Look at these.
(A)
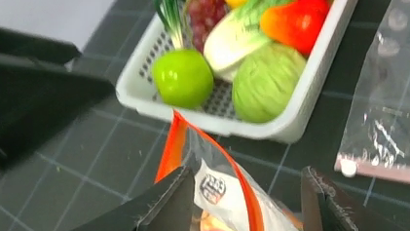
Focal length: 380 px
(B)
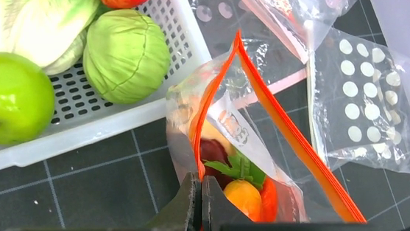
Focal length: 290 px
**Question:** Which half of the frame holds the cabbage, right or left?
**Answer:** Left

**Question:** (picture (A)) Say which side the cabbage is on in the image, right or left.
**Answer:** Right

